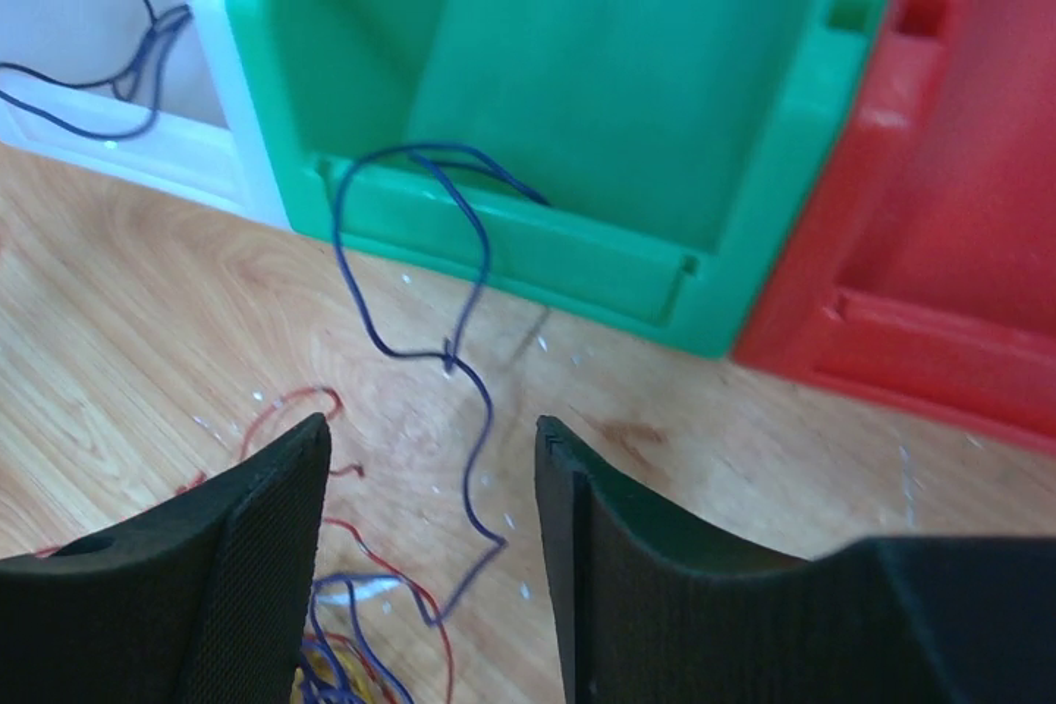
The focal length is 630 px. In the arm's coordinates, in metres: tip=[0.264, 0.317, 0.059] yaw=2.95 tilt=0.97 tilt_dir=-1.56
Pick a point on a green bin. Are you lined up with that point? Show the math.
Green bin: pixel (657, 109)
Going straight down, the gripper lands at: (483, 422)
Error right in the image ≈ 0.053 m
Error up in the image ≈ 0.090 m
Image right, in the arm's axes = (cos(yaw), sin(yaw)) = (cos(2.95), sin(2.95)) = (-0.982, 0.190)
Image up, in the arm's axes = (-sin(yaw), cos(yaw)) = (-0.190, -0.982)
Move = error right × image right + error up × image up = 0.053 × (-0.982, 0.190) + 0.090 × (-0.190, -0.982) = (-0.069, -0.078) m
Goal = tip + move = (0.264, 0.317) + (-0.069, -0.078) = (0.195, 0.239) m
Distance to move = √((-0.069)² + (-0.078)²) = 0.104 m
Lined up (within 0.02 m)? 0.104 ≥ 0.02, so no
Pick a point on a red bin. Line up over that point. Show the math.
Red bin: pixel (920, 311)
Going straight down, the gripper lands at: (483, 422)
Error right in the image ≈ 0.100 m
Error up in the image ≈ 0.025 m
Image right, in the arm's axes = (cos(yaw), sin(yaw)) = (cos(2.95), sin(2.95)) = (-0.982, 0.190)
Image up, in the arm's axes = (-sin(yaw), cos(yaw)) = (-0.190, -0.982)
Move = error right × image right + error up × image up = 0.100 × (-0.982, 0.190) + 0.025 × (-0.190, -0.982) = (-0.103, -0.006) m
Goal = tip + move = (0.264, 0.317) + (-0.103, -0.006) = (0.161, 0.311) m
Distance to move = √((-0.103)² + (-0.006)²) = 0.103 m
Lined up already (within 0.02 m)? 0.103 ≥ 0.02, so no
